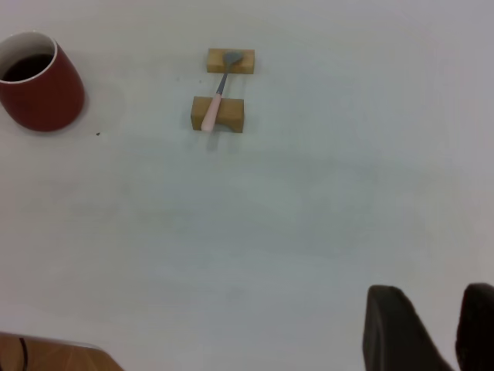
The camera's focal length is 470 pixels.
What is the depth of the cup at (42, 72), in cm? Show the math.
True size ~ 10.9 cm
Edge pixels: (42, 34), (42, 131)
Size in pixels = 131 - 34 = 97 px
Depth = focal length * true size / size in pixels = 470 * 10.9 / 97 = 52.8 cm
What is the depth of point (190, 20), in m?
0.646
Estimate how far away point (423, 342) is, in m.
0.095
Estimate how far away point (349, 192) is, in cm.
52.1
